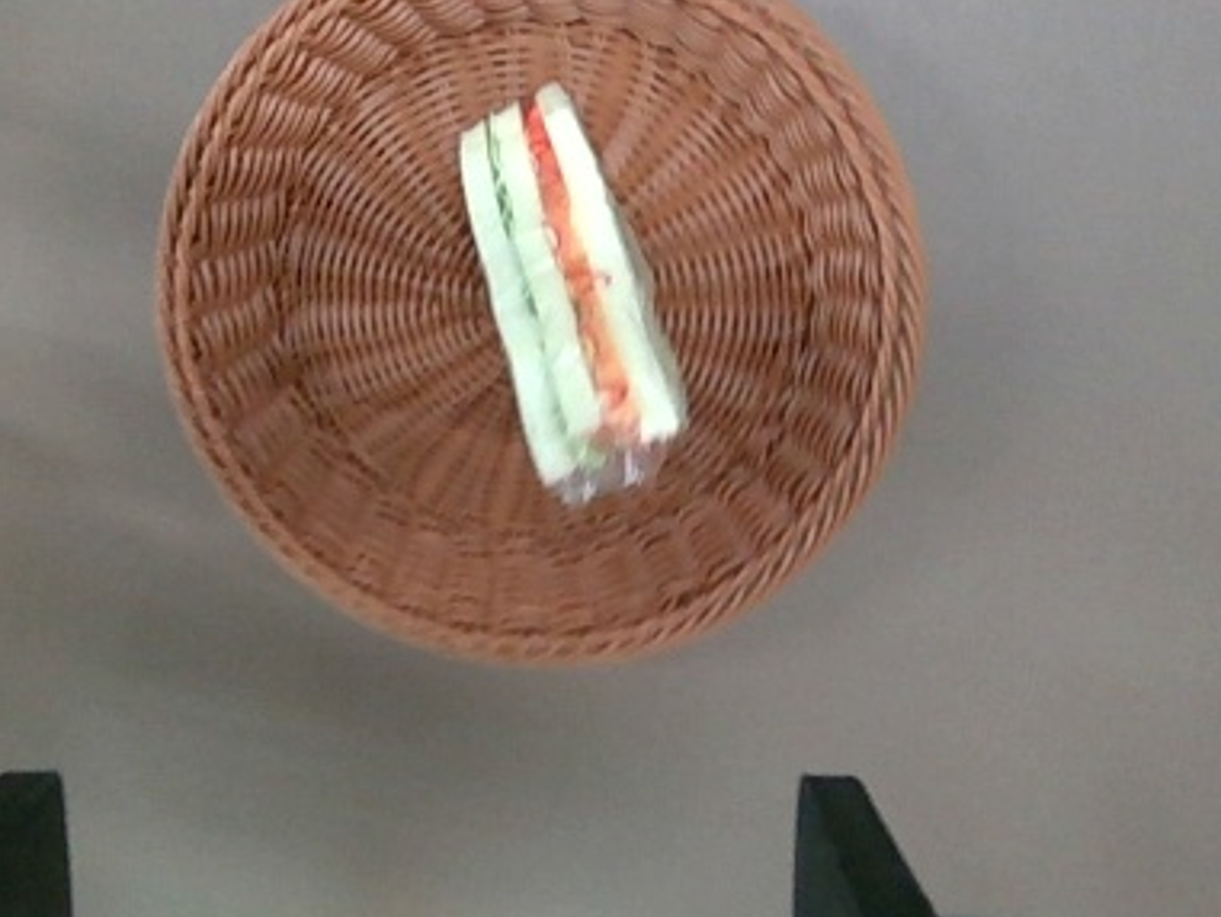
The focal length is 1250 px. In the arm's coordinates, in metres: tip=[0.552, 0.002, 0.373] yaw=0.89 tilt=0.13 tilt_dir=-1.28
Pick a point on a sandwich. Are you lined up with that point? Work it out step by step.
Sandwich: at (562, 290)
Going straight down, the gripper lands at: (553, 330)
Gap right in the picture ≈ 0.003 m
Gap up in the picture ≈ 0.013 m
Picture right, in the arm's axes = (cos(yaw), sin(yaw)) = (cos(0.89), sin(0.89)) = (0.629, 0.777)
Picture up, in the arm's axes = (-sin(yaw), cos(yaw)) = (-0.777, 0.629)
Move = gap right × picture right + gap up × picture up = 0.003 × (0.629, 0.777) + 0.013 × (-0.777, 0.629) = (-0.008, 0.011) m
New position = tip + move = (0.552, 0.002) + (-0.008, 0.011) = (0.544, 0.013) m
Distance to move = √((-0.008)² + 0.011²) = 0.014 m
Lined up (within 0.02 m)? 0.014 < 0.02, so yes
